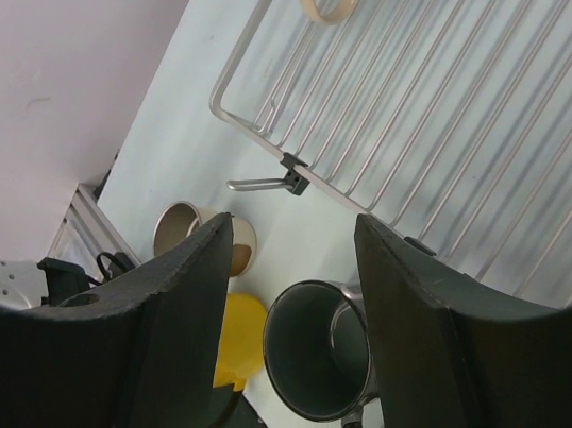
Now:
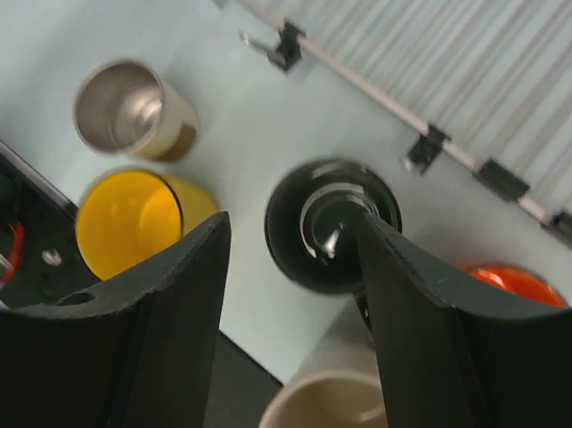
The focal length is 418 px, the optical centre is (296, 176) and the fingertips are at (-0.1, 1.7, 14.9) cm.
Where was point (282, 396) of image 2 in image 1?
out of view
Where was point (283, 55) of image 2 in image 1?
[291, 182]
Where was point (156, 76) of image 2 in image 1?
[195, 209]
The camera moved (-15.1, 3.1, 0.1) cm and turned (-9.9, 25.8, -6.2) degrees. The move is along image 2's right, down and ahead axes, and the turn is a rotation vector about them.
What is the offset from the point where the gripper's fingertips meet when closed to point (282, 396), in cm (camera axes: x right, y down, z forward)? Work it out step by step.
Same point in image 1: out of view, so can't triangulate
Depth ≈ 22.4 cm
Right of the camera = (x − centre x) × depth / focal length = (282 − 296) × 22.4 / 418 = -0.8 cm
Down from the camera = (y − centre y) × depth / focal length = (396 − 176) × 22.4 / 418 = 11.8 cm
From the fingertips = (right, down, depth) − fingertips = (-0.8, 11.8, 22.4) − (-0.1, 1.7, 14.9) = (-0.7, 10.1, 7.5) cm
Between the fingers? no
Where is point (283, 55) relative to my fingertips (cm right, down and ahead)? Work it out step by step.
Same point in image 1: (291, 182)
Lens distortion: small
With the camera's turn undone = (291, 182) rotated by (9.9, -25.8, 6.2) degrees = (90, 92)
Parallax in x = 90 − 283 = -193 px
Pixels from centre = 90 − 296 = -206 px
Depth = (focal length × move right − pixels from centre × move ahead) / parallax = (418 × (-15.1) − (-206) × 0.1) / (-193) = (-6311.8 − (-20.6)) / (-193) = -6291.2 / (-193) = 32.6 cm
Right of the camera = (x − centre x) × depth / focal length = (283 − 296) × 32.6 / 418 = -1.0 cm
Down from the camera = (y − centre y) × depth / focal length = (55 − 176) × 32.6 / 418 = -9.4 cm
From the fingertips = (right, down, depth) − fingertips = (-1.0, -9.4, 32.6) − (-0.1, 1.7, 14.9) = (-0.9, -11.1, 17.7) cm
Between the fingers? no
